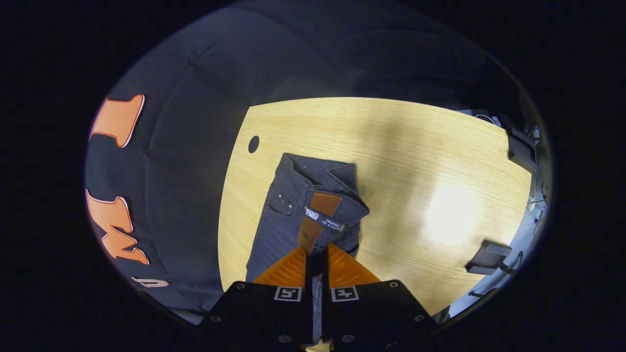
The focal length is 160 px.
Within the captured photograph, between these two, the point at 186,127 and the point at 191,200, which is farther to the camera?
the point at 191,200

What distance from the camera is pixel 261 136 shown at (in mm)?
391

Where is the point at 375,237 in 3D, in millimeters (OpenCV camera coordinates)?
(88, 93, 200)

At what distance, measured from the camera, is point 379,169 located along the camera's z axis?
21.0 cm

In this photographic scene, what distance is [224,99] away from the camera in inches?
14.91

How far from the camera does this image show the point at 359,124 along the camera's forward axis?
0.235m

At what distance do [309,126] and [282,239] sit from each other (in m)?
0.261

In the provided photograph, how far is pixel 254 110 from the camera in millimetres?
448

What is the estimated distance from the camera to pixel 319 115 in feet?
0.938

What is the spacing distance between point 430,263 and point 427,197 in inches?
4.25

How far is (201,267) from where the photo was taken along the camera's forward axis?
1.605ft

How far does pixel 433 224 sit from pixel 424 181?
2.62 inches

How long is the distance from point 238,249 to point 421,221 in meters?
0.506

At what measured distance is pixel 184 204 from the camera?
0.387m

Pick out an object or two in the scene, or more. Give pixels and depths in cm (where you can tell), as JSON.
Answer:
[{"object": "waistband", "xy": [324, 203]}, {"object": "wooden table", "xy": [415, 146], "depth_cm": 18.1}, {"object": "jeans", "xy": [284, 220], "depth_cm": 29.0}]

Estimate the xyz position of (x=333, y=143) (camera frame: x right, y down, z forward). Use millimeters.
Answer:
(33, -71, 259)

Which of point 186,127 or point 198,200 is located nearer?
point 186,127
